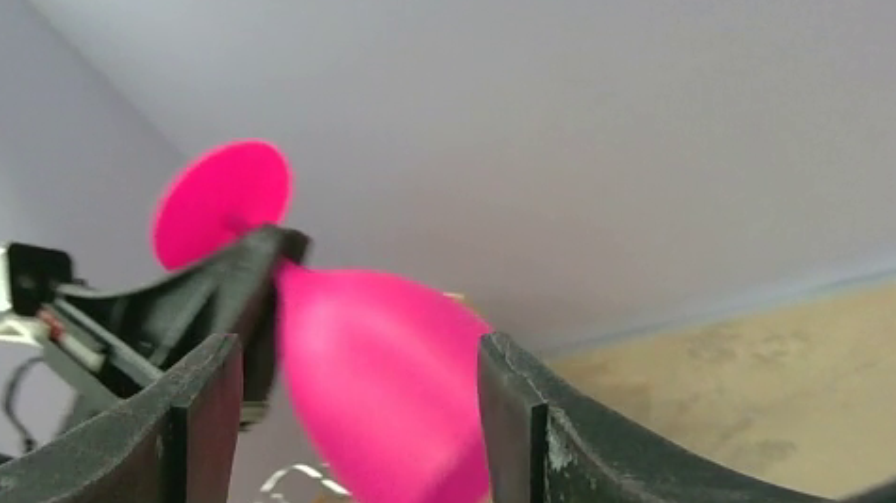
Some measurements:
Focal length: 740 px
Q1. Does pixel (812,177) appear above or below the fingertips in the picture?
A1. above

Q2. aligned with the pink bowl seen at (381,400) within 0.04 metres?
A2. no

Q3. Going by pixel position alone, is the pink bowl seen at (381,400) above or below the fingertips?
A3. below

